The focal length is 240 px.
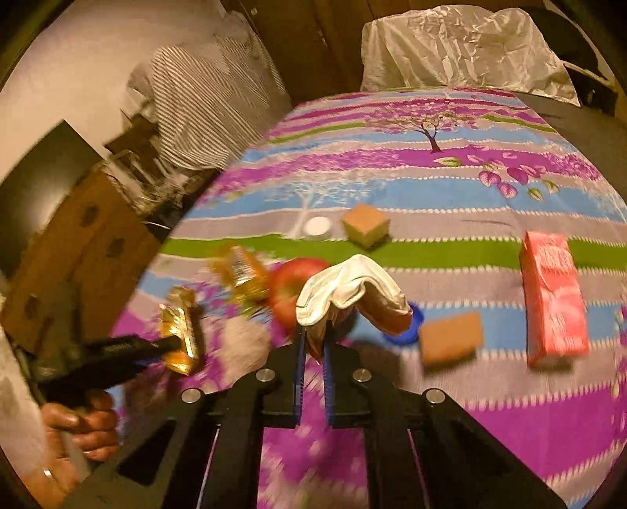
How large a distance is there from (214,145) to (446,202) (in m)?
1.358

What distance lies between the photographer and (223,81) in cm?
117.6

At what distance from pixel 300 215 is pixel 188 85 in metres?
1.327

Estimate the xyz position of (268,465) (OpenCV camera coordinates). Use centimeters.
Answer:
(-3.6, 16.2, 14.5)

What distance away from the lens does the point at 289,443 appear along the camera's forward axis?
0.156 m

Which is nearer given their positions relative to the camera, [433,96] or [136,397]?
[136,397]

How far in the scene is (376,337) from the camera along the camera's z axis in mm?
202

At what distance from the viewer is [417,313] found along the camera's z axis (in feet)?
0.656

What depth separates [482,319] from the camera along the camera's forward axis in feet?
0.566

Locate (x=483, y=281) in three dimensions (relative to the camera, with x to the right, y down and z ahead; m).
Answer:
(0.168, 0.014, 0.194)

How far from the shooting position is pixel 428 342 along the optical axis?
15.3 centimetres

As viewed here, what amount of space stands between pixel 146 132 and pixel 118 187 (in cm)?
42.8

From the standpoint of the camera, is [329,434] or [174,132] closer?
[329,434]

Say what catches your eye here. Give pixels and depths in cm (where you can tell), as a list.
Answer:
- white cap (318,227): 32.0 cm
- covered chair (463,43)
- blue cap (415,323)
- pink carton (555,302)

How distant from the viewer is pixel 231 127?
1.232 m

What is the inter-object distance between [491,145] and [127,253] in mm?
1280

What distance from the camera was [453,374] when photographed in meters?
0.155

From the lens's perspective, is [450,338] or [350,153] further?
[350,153]
